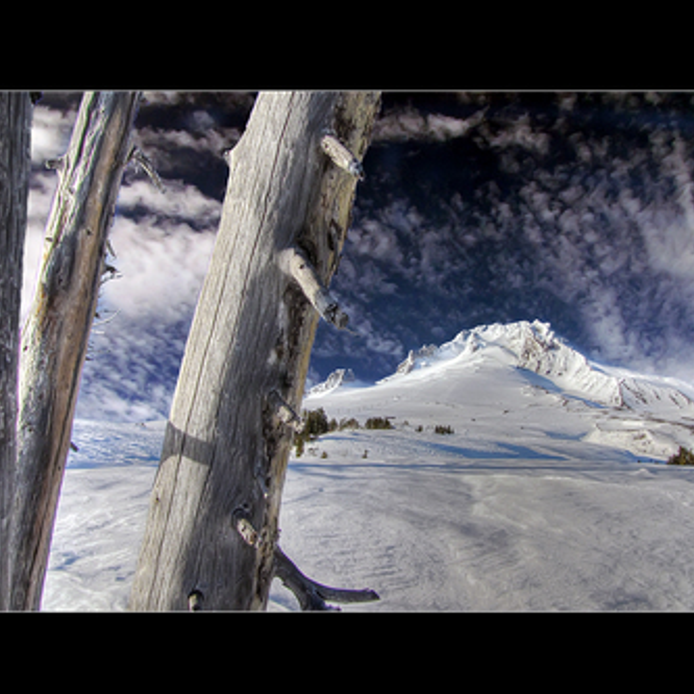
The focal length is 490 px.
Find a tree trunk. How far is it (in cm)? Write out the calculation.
Location: (253, 353)
Endpoints: (186, 607), (319, 94)
Apparent span = √((319 − 186)² + (607 − 94)²) = 530 px
Real span ≈ 144.9 cm
Depth = focal length × real span / apparent span = 490 × 144.9 / 530 = 134.0 cm
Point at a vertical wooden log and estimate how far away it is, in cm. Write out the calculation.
Location: (65, 326)
Endpoints: (15, 605), (103, 92)
Apparent span = √((103 − 15)² + (605 − 92)²) = 520 px
Real span ≈ 187.7 cm
Depth = focal length × real span / apparent span = 490 × 187.7 / 520 = 176.9 cm
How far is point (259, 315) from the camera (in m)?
1.34
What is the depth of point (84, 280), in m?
1.79
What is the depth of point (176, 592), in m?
1.31
